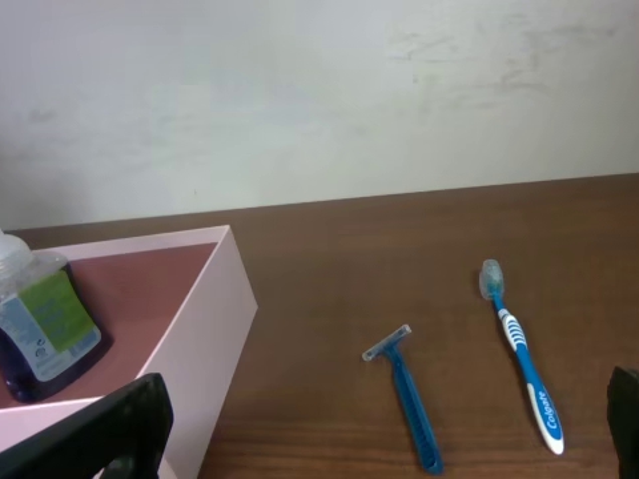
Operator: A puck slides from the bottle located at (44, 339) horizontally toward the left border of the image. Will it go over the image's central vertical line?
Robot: no
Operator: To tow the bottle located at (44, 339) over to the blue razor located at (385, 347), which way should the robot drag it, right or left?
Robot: right
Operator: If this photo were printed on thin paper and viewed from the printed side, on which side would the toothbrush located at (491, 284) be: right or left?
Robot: right
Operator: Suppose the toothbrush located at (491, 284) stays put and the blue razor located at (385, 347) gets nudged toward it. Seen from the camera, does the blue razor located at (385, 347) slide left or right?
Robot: right
